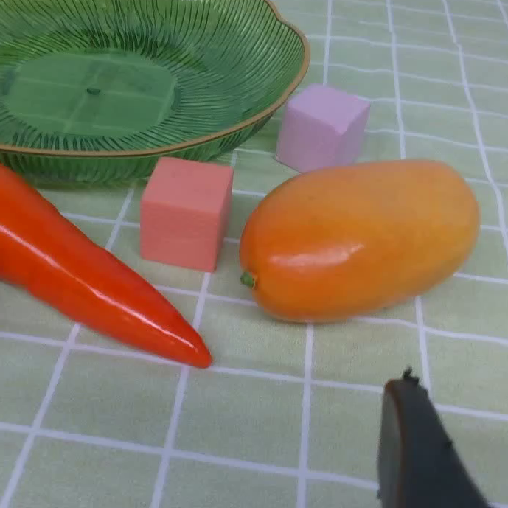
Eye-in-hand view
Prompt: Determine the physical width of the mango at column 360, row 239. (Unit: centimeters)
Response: 6.1 centimeters or so.

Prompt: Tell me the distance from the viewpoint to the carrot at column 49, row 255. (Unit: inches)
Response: I'd say 10.3 inches.

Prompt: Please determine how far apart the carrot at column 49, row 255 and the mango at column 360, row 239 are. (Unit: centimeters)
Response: Around 12.0 centimeters.

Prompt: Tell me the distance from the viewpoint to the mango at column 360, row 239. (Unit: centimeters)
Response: Roughly 25.1 centimeters.

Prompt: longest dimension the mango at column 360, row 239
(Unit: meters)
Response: I make the mango at column 360, row 239 about 0.103 meters.

